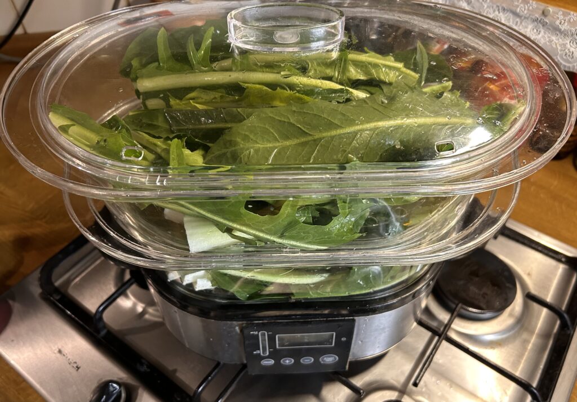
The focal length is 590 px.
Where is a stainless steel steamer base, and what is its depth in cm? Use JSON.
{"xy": [364, 326], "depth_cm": 52.4}
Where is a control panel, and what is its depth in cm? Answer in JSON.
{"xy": [298, 346], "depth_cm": 52.9}
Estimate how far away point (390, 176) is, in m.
0.423
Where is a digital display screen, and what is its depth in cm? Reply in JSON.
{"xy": [305, 339], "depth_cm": 52.5}
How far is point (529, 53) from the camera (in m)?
0.520
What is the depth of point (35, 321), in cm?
61.6
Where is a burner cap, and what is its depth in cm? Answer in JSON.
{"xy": [476, 285], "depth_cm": 64.3}
